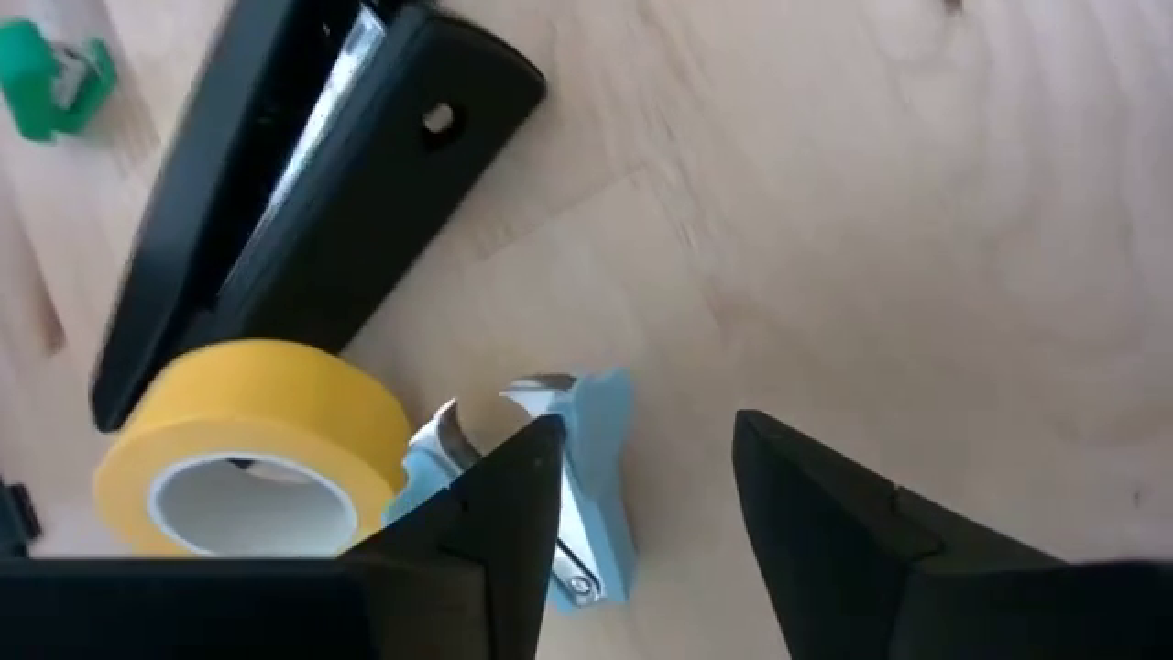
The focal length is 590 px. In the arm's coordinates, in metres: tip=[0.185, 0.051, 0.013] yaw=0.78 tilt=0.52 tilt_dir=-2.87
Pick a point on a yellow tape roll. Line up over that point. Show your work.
Yellow tape roll: pixel (263, 402)
Going straight down, the gripper lands at: (678, 410)
Gap right in the image ≈ -0.071 m
Gap up in the image ≈ 0.003 m
Image right, in the arm's axes = (cos(yaw), sin(yaw)) = (cos(0.78), sin(0.78)) = (0.711, 0.703)
Image up, in the arm's axes = (-sin(yaw), cos(yaw)) = (-0.703, 0.711)
Move = gap right · image right + gap up · image up = -0.071 · (0.711, 0.703) + 0.003 · (-0.703, 0.711) = (-0.053, -0.048) m
Target = tip + move = (0.185, 0.051) + (-0.053, -0.048) = (0.132, 0.003) m
Distance to move = √((-0.053)² + (-0.048)²) = 0.072 m
Lined up before the move (within 0.02 m)? 0.072 ≥ 0.02, so no
